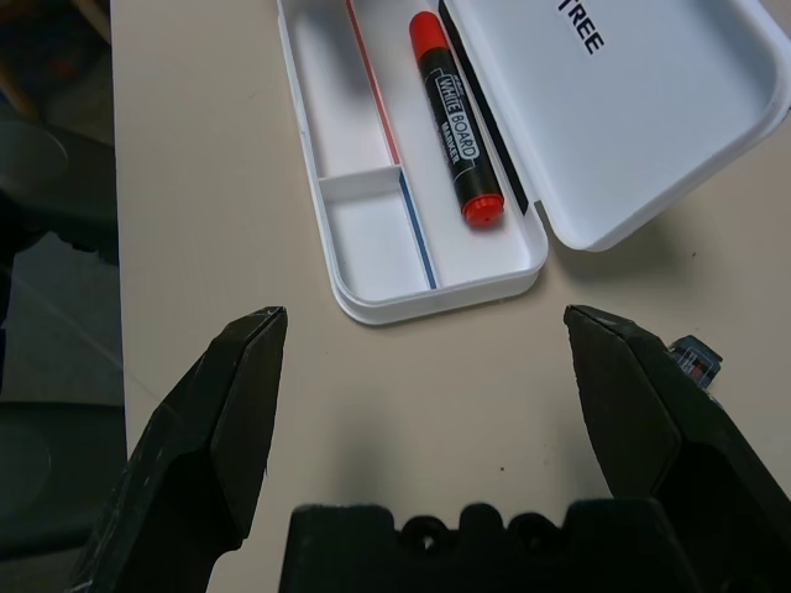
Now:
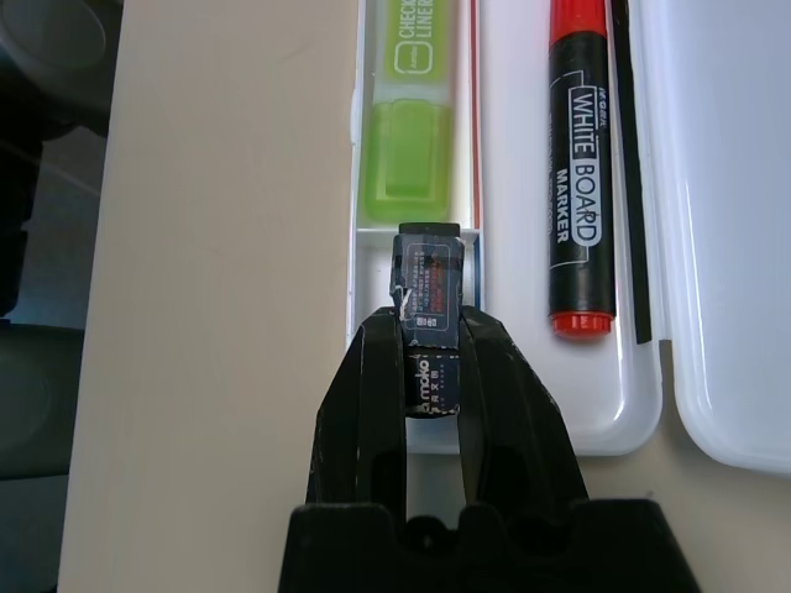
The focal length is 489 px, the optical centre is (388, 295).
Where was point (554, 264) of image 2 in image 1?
[455, 178]
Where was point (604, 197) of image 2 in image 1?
[474, 131]
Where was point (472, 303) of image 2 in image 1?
[409, 215]
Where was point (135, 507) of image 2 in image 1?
hidden
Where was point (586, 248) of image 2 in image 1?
[471, 160]
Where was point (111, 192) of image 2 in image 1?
[130, 202]
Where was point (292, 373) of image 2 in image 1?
[293, 290]
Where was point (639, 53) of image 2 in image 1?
[472, 54]
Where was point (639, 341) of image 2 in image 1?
[523, 212]
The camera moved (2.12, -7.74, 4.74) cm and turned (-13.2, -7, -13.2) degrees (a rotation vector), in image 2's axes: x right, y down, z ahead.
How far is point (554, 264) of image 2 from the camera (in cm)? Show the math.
In image 1: (455, 178)
Lens distortion: small
With the camera's turn undone = (455, 178) rotated by (13.2, 7, 13.2) degrees = (568, 74)
Disparity in y = 74 − 264 = -190 px
Pixels from centre = 74 − 295 = -221 px
Depth = (focal length × move down − pixels from centre × move ahead) / disparity = (489 × (-7.74) − (-221) × 4.74) / (-190) = (-3784.86 − (-1047.54)) / (-190) = -2737.32 / (-190) = 14.4 cm
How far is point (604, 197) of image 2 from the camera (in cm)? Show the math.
In image 1: (474, 131)
Lens distortion: small
With the camera's turn undone = (474, 131) rotated by (13.2, 7, 13.2) degrees = (606, 21)
Disparity in y = 21 − 197 = -176 px
Pixels from centre = 21 − 295 = -274 px
Depth = (focal length × move down − pixels from centre × move ahead) / disparity = (489 × (-7.74) − (-274) × 4.74) / (-176) = (-3784.86 − (-1298.76)) / (-176) = -2486.1 / (-176) = 14.1 cm
